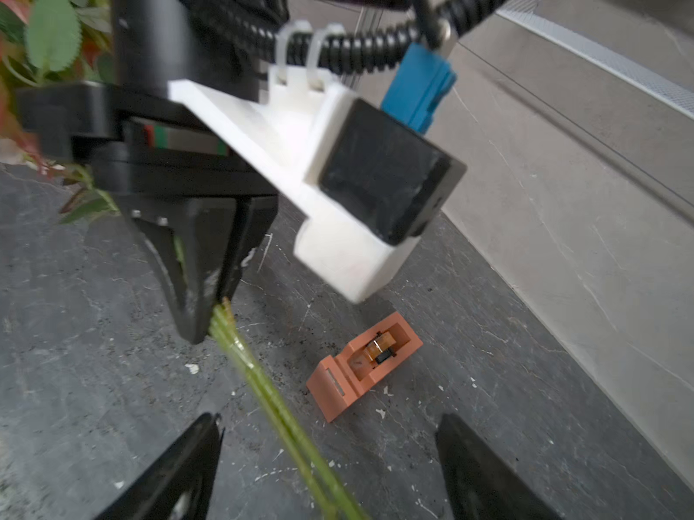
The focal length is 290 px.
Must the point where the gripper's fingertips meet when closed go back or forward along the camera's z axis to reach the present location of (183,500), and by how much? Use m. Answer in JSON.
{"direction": "back", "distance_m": 0.023}

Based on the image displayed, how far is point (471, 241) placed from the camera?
0.60 m

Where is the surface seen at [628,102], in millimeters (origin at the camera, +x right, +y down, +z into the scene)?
(375, -197, 409)

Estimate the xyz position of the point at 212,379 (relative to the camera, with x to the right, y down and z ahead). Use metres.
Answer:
(-0.130, 0.107, 0.273)

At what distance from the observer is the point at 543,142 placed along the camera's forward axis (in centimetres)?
48.7

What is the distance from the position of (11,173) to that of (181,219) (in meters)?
0.40

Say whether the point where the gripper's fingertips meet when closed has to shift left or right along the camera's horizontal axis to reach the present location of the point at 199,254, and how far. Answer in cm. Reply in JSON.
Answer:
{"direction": "left", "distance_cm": 5.8}

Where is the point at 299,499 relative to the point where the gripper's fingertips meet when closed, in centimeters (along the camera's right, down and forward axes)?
(-3.7, 13.8, 14.9)

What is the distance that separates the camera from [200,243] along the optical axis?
4.63 inches

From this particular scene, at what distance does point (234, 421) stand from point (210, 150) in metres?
0.24

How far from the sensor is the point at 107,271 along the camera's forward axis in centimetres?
29.7

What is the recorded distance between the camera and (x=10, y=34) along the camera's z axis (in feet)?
0.49

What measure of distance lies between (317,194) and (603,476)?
50.3 cm

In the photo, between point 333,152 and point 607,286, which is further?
point 607,286

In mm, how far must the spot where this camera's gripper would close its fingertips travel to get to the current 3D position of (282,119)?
97

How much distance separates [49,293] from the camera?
0.873 ft

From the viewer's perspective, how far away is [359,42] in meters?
0.09

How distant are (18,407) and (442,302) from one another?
1.529ft

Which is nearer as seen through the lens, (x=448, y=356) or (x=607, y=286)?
(x=448, y=356)

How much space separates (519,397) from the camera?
0.39 m

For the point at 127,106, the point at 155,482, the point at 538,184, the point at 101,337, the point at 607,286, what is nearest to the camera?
the point at 155,482

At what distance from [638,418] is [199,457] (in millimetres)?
614

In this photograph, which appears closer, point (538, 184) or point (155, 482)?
point (155, 482)

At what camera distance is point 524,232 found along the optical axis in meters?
0.53

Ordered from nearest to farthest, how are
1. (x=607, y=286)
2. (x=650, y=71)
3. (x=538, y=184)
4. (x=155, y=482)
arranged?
(x=155, y=482)
(x=650, y=71)
(x=607, y=286)
(x=538, y=184)

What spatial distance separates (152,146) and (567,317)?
1.995 ft

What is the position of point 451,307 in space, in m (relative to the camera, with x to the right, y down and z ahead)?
(0.157, 0.067, 0.451)
